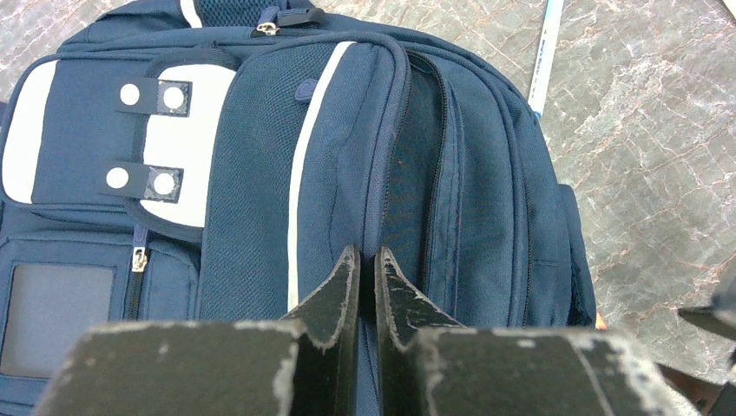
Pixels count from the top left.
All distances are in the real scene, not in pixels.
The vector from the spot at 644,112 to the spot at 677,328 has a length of 6.9 in.
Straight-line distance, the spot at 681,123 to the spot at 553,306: 8.7 in.
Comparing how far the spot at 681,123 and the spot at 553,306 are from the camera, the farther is the spot at 681,123.
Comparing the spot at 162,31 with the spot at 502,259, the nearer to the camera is the spot at 502,259.
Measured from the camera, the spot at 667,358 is 11.3 in away.
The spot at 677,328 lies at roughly 11.4 in from the camera.
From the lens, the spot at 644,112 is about 12.2 in away.
